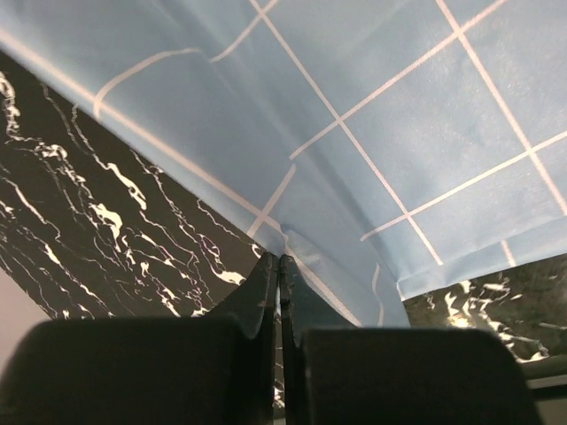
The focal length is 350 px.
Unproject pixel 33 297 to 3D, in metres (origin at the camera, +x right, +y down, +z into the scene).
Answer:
(-0.346, 0.112, 0.469)

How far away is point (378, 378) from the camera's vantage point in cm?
3.1

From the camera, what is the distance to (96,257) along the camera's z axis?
1.262 ft

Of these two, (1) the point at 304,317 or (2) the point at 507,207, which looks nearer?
(1) the point at 304,317

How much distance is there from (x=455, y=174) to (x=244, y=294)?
187mm

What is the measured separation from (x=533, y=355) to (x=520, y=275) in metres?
0.077

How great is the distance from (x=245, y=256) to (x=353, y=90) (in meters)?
0.170

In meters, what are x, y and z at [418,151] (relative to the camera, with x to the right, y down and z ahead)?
(0.088, -0.042, 0.226)

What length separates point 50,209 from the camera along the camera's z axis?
37.2 cm

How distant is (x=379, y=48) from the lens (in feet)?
0.670

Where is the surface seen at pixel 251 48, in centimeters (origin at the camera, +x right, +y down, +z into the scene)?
(-2.2, -11.0, 22.5)

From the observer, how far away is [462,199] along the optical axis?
0.764 feet

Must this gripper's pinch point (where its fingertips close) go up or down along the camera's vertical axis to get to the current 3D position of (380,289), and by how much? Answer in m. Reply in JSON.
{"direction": "down", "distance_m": 0.034}

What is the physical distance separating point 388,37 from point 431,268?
6.55 inches

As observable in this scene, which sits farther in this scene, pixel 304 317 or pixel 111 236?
pixel 111 236

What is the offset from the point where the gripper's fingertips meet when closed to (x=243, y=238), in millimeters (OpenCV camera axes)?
(-35, 1, 159)

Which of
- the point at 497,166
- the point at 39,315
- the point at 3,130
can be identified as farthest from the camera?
the point at 39,315

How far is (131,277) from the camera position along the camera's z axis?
1.252 feet

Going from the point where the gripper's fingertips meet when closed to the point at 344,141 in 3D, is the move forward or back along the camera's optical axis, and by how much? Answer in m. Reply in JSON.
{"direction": "forward", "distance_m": 0.087}

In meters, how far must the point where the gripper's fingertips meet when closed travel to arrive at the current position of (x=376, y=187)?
0.124

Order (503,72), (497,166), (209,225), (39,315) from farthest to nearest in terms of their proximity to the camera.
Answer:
(39,315), (209,225), (497,166), (503,72)

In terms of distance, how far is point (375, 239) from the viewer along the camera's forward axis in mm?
264

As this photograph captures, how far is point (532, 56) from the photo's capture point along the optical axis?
0.185m

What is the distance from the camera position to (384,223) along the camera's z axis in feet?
0.842

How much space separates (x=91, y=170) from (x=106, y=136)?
4.5 cm

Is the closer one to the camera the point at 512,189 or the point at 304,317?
the point at 304,317

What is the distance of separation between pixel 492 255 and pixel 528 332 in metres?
0.075
